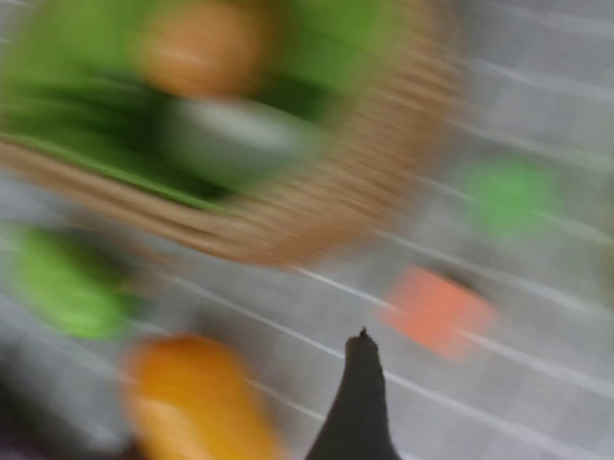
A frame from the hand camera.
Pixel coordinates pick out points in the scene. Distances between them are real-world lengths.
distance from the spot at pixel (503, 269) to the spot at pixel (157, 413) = 0.216 meters
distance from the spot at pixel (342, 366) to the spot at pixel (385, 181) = 0.120 meters
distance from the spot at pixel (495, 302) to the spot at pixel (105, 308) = 0.252 meters
